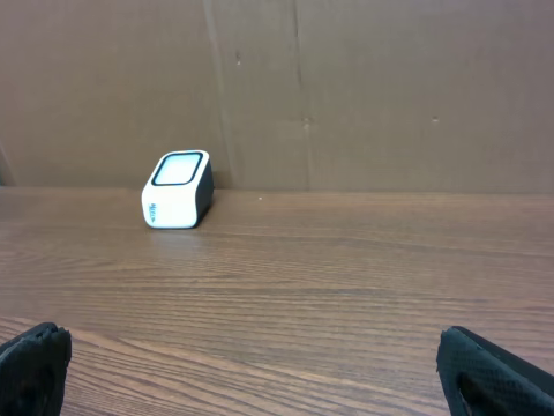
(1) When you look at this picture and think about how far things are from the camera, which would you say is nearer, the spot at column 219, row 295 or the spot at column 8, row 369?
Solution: spot at column 8, row 369
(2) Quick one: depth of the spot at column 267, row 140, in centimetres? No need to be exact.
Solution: 64
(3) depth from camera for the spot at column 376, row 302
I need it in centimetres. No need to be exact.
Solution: 38
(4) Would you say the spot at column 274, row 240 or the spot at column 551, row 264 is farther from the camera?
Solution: spot at column 274, row 240
